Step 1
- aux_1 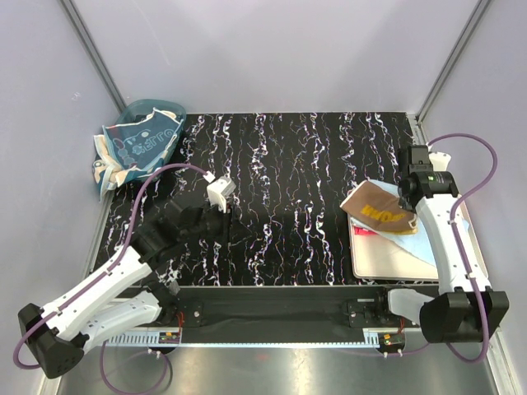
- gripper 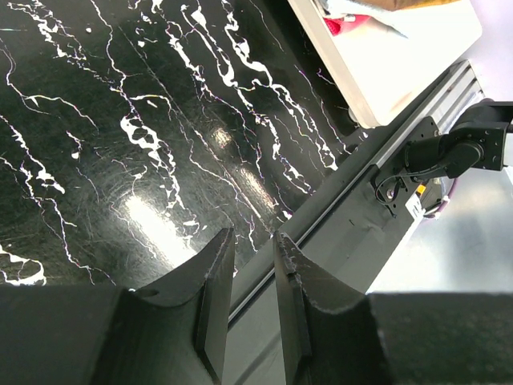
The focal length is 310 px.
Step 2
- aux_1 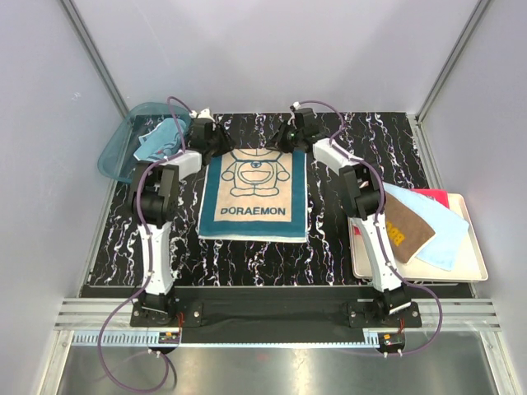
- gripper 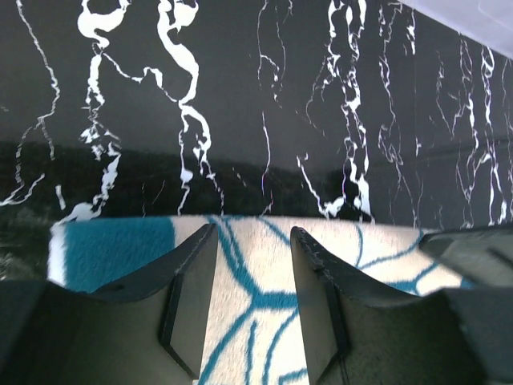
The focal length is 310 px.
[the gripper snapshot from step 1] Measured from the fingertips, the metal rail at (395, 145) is 428 mm away.
